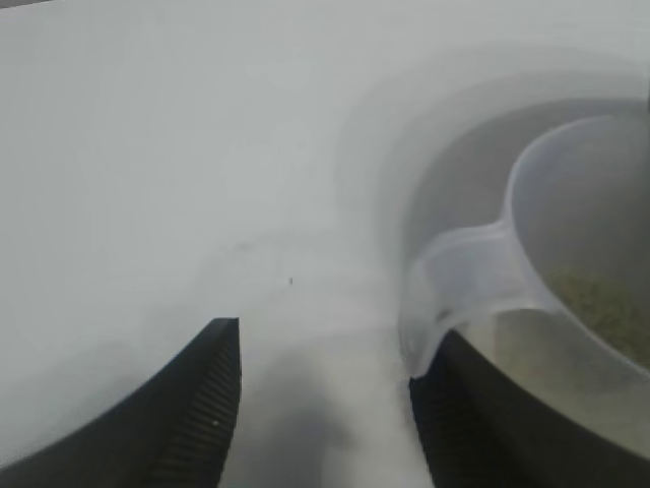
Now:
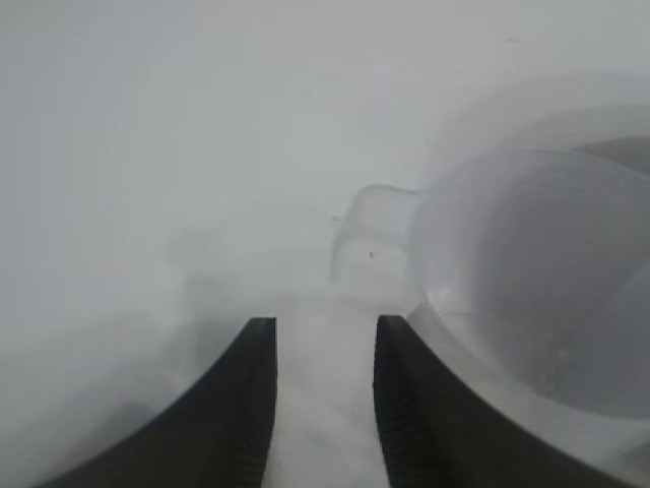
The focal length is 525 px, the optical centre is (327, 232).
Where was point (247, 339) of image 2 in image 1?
on the gripper
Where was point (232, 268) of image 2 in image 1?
[144, 332]
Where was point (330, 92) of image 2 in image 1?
[223, 109]
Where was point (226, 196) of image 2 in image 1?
[123, 246]
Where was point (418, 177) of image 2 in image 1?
[338, 187]
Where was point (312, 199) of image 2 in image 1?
[225, 232]
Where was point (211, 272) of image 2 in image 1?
[119, 342]
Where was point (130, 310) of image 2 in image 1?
[20, 413]
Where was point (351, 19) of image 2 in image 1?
[231, 30]
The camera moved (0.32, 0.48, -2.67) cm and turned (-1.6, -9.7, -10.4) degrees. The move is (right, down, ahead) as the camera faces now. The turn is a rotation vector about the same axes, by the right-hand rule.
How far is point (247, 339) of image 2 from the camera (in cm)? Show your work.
Match in image 1: it moves with the camera, so can't triangulate
Estimated depth ≈ 10.6 cm
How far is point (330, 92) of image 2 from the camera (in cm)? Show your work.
Match in image 1: (223, 109)
Lens distortion: small
Without the rotation = (223, 109) rotated by (1.6, 9.7, 10.4) degrees = (337, 87)
Shift in x = 337 - 330 = 7 px, too small to triangulate
Estimated depth ≈ 28.5 cm
